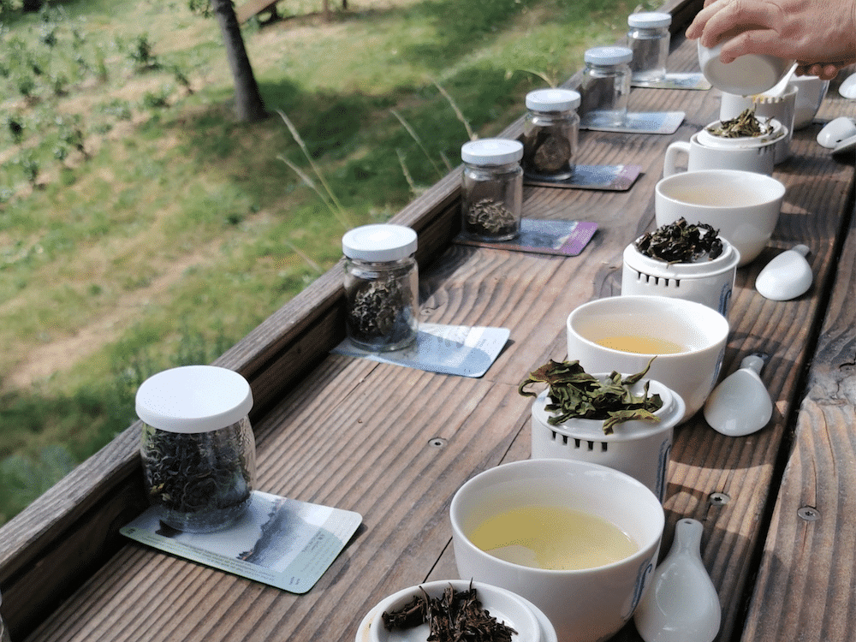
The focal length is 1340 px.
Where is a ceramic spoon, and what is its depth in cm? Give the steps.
Pixel: (740, 401)
Endpoints: (724, 434), (760, 357)
Size in the image = sqrt((760 - 724)**2 + (434 - 357)**2) = 85 px
True size ~ 5.2 cm
Depth = focal length * true size / size in the image = 1340 * 5.2 / 85 = 82.0 cm
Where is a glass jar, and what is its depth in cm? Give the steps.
Pixel: (198, 446)
Endpoints: (191, 365), (205, 532)
Size in the image = sqrt((205 - 191)**2 + (532 - 365)**2) = 168 px
True size ~ 9.2 cm
Depth = focal length * true size / size in the image = 1340 * 9.2 / 168 = 73.4 cm
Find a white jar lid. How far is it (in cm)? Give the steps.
Pixel: (193, 399)
Endpoints: (136, 402), (252, 395)
Size in the image = sqrt((252 - 136)**2 + (402 - 395)**2) = 116 px
True size ~ 6.4 cm
Depth = focal length * true size / size in the image = 1340 * 6.4 / 116 = 73.9 cm
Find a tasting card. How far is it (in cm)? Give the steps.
Pixel: (261, 540)
Endpoints: (121, 532), (348, 540)
Size in the image = sqrt((348 - 121)**2 + (540 - 532)**2) = 227 px
True size ~ 12.5 cm
Depth = focal length * true size / size in the image = 1340 * 12.5 / 227 = 73.8 cm
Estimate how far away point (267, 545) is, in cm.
73.6
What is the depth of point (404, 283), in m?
0.951
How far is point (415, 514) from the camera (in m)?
0.752
